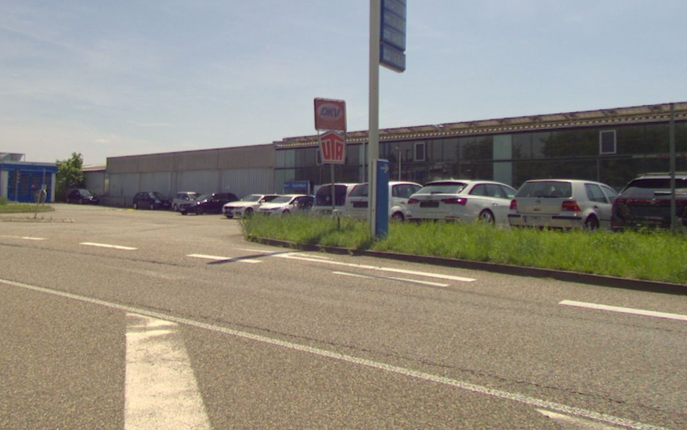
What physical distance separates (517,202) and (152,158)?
142 feet

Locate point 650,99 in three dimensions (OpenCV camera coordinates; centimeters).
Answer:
(1218, -462, 2865)

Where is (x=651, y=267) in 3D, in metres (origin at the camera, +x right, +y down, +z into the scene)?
(3.73, 0.59, 8.97)

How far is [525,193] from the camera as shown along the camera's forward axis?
608 inches

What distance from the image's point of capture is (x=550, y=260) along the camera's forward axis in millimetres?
9697

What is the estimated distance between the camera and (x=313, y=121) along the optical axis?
1603 centimetres

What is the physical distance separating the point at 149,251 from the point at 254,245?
2.21 metres

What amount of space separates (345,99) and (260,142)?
27.8m

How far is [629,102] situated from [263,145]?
2243cm

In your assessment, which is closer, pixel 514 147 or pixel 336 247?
pixel 336 247

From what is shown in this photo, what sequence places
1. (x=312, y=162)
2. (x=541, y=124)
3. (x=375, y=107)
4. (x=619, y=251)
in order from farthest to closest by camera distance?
1. (x=312, y=162)
2. (x=541, y=124)
3. (x=375, y=107)
4. (x=619, y=251)

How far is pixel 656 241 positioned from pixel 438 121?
25.0 m

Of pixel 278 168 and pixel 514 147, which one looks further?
pixel 278 168

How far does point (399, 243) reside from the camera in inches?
443

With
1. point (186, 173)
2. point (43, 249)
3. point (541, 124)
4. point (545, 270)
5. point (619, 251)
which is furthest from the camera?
point (186, 173)

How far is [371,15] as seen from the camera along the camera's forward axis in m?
14.6

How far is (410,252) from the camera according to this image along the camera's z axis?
424 inches

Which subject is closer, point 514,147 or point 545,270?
point 545,270

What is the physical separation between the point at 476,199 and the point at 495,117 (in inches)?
717

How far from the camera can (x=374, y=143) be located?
1465cm

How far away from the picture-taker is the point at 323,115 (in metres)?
16.3

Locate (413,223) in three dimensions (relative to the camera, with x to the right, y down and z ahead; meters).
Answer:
(1.35, 0.14, 13.49)

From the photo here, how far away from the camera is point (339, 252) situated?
11.0 m
